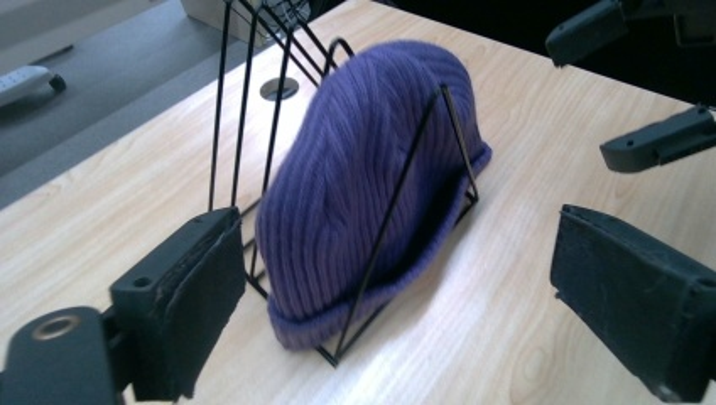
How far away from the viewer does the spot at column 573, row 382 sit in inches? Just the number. 9.2
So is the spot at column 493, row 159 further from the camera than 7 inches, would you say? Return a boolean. True
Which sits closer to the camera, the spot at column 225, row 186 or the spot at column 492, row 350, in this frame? spot at column 492, row 350
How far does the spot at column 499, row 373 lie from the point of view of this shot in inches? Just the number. 9.8
